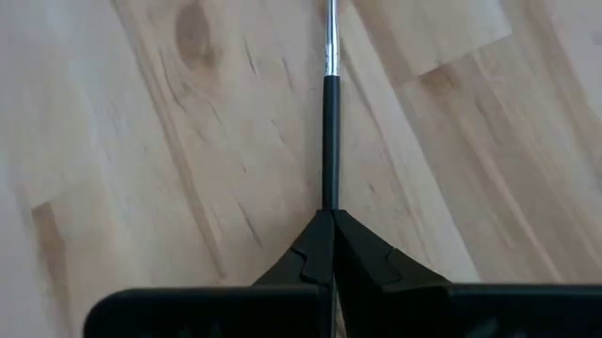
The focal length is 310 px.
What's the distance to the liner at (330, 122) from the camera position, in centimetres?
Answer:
~11.4 cm.
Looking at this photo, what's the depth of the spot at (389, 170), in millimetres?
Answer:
~111 mm.
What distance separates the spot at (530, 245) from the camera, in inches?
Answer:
~3.9 in.
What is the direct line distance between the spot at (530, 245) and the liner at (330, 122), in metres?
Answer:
~0.079 m.
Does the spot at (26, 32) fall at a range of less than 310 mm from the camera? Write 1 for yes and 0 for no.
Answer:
1
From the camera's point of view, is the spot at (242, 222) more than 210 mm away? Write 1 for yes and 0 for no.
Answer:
0
